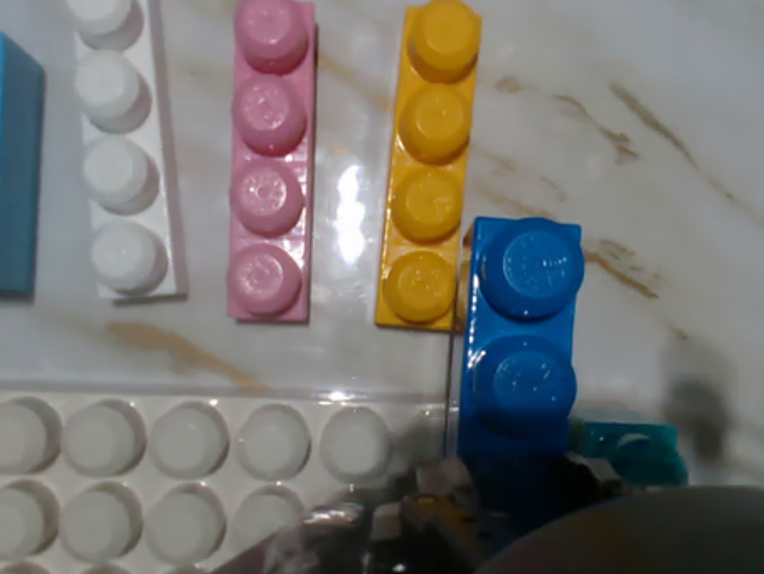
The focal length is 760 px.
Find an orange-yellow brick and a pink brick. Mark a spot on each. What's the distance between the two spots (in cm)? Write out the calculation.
Orange-yellow brick: pixel (441, 32), depth ≈ 28.8 cm
Pink brick: pixel (270, 280), depth ≈ 28.7 cm
Gap in the image plane ≈ 11.3 cm
Depth gap = 28.8 - 28.7 = 0.1 cm
Distance = sqrt(gap in the image plane^2 + depth gap^2) = sqrt(11.3^2 + 0.1^2) = 11.3 cm
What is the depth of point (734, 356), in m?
0.328
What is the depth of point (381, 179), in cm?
32.5
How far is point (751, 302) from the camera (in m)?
0.328
